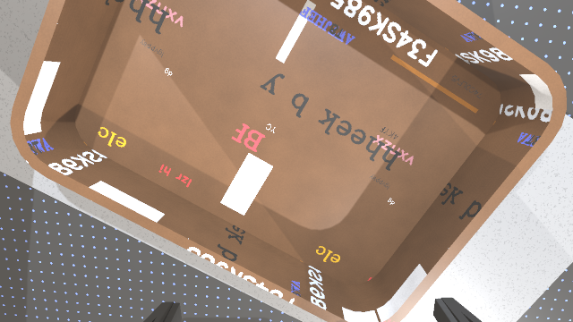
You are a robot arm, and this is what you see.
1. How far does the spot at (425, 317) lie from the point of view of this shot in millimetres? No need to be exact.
247 mm
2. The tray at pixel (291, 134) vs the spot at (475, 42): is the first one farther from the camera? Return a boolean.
True
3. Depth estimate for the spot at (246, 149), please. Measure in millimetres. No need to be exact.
211 mm
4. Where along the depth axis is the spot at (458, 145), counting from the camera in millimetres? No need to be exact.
207 mm
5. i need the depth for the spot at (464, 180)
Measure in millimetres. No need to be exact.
201 mm
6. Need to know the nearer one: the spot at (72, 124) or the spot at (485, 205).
The spot at (485, 205)
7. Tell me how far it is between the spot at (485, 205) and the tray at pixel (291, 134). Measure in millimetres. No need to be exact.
123 mm
